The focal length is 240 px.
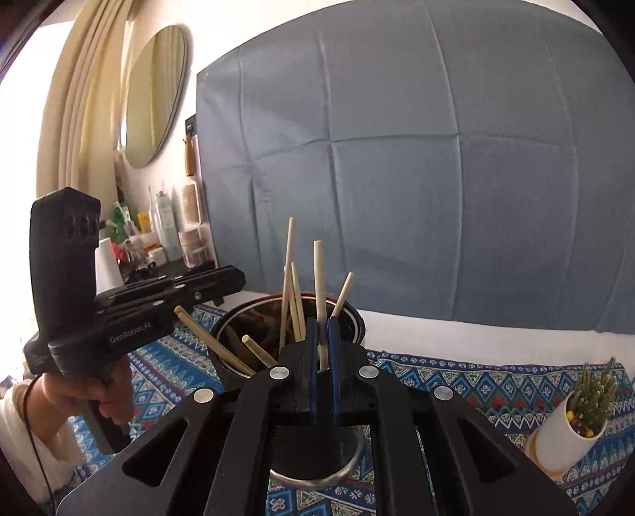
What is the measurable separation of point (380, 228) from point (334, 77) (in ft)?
0.91

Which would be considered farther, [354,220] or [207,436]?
[354,220]

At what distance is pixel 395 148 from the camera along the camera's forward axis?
1.078 ft

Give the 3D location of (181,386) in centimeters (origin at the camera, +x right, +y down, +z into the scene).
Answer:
(-20.3, 18.4, 29.3)

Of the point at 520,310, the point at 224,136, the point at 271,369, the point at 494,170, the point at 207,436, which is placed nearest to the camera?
the point at 207,436

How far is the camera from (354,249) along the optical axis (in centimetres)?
42.3

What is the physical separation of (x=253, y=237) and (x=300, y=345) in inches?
18.38

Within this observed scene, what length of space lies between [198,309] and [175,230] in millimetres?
323

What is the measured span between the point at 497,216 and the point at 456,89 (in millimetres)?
200

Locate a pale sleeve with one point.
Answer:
(16, 433)

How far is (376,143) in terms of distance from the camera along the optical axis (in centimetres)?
34.0

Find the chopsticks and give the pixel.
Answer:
(320, 278)

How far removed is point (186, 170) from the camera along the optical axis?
555 mm

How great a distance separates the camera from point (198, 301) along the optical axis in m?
0.15

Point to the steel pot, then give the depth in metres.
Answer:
(357, 318), 0.165 metres

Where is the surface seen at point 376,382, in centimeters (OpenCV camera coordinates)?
(2.0, 3.9, 7.2)

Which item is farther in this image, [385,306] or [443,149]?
[385,306]

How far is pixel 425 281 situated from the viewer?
378 millimetres

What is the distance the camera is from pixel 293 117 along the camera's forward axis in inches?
15.36

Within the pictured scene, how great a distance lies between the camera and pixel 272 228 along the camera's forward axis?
0.50m
